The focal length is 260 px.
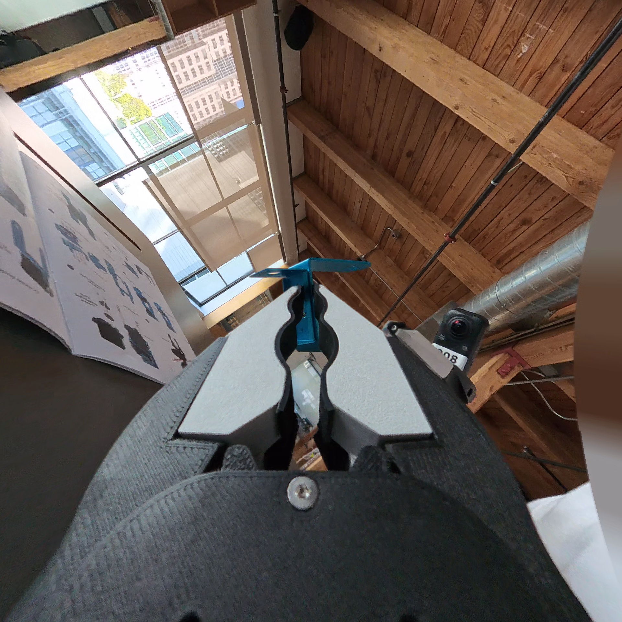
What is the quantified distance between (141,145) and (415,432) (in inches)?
165.43

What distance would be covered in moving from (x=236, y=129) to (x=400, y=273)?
10.102 ft

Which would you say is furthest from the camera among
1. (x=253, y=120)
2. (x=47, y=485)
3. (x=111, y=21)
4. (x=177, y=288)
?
(x=253, y=120)

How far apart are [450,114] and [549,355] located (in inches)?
84.27

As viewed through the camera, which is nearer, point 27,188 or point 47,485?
point 47,485

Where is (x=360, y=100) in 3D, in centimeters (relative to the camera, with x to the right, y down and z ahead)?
(54.1, -228.5, 283.9)

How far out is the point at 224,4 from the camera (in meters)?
2.263

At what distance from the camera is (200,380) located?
0.079 meters

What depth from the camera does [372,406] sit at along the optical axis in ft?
0.232

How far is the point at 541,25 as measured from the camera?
1513 mm

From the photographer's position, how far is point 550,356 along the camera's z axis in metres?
2.089

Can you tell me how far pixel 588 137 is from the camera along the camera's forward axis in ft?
5.212

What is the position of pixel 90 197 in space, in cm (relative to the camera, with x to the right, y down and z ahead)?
(-35.4, -18.2, 41.9)

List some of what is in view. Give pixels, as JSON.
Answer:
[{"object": "bracket", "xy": [316, 267]}]

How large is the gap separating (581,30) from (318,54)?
2454 millimetres

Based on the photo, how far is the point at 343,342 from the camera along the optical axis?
9.3 centimetres

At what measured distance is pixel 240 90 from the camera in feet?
10.404

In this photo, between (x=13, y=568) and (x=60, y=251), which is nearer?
(x=13, y=568)
